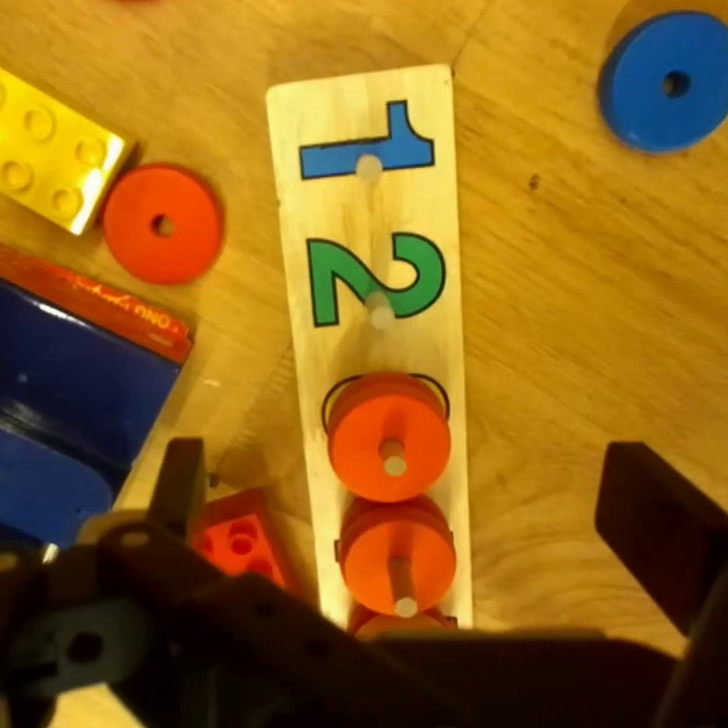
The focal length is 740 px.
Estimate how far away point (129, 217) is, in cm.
22.7
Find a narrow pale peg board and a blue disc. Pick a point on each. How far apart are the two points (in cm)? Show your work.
Narrow pale peg board: at (336, 207), depth ≈ 22.4 cm
Blue disc: at (673, 83), depth ≈ 21.6 cm
Offset in the image plane ≈ 10.3 cm
Depth offset = 22.4 − 21.6 = 0.8 cm
Straight-line distance = √(offset in the image plane² + depth offset²) = √(10.3² + 0.8²) = 10.3 cm
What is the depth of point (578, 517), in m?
0.263
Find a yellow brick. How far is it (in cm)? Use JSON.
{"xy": [5, 131], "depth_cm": 21.2}
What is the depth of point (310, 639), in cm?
8.6
